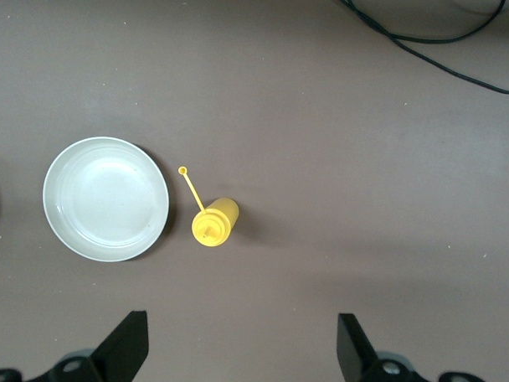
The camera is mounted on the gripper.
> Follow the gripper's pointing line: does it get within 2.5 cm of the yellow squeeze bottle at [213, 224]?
Nope
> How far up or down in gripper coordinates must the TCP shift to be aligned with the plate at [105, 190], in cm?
The gripper should go 3.7 cm up.
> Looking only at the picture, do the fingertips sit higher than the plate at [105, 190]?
Nope.
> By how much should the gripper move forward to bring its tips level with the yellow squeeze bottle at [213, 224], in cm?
That'd be 23.1 cm.
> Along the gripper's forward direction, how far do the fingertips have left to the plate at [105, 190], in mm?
It's 368 mm.
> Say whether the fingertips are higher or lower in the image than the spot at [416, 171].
The fingertips are lower in the image.
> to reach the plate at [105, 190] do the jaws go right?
Nope
